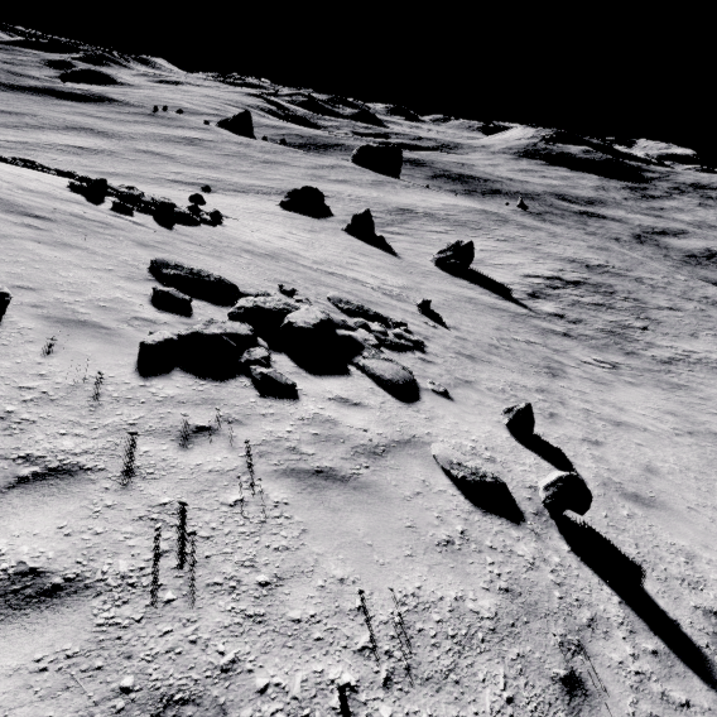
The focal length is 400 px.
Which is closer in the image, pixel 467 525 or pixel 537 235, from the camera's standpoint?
pixel 467 525

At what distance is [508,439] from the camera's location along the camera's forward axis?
7.30 metres

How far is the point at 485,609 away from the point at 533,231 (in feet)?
178

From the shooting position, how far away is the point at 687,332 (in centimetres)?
2493

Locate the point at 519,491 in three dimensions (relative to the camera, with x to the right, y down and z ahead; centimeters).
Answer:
(229, 188, 571)

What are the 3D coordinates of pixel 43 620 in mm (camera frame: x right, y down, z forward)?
(-1851, 1540, 2504)

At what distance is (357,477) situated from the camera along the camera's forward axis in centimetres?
466

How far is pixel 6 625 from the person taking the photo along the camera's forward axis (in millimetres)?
2430

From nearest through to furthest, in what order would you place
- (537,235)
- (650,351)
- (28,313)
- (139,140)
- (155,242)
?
(28,313) → (155,242) → (650,351) → (537,235) → (139,140)

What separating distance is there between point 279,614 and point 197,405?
8.89 feet

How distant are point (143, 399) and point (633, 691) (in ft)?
18.1

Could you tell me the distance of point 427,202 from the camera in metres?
56.4

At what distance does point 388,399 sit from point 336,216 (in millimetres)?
36062

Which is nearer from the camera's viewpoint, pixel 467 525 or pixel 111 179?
pixel 467 525

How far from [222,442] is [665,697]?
4.75m

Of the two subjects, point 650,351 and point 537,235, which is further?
point 537,235

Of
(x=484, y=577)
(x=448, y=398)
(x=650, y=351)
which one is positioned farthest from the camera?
(x=650, y=351)

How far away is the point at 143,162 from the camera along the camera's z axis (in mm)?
52018

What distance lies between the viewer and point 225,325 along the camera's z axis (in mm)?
6615

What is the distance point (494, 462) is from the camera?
20.3 ft

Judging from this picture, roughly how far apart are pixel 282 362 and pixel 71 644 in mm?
4740

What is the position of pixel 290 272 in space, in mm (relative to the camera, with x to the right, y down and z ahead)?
(-2300, -3002, 13932)

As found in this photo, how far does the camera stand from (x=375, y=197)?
5413 cm
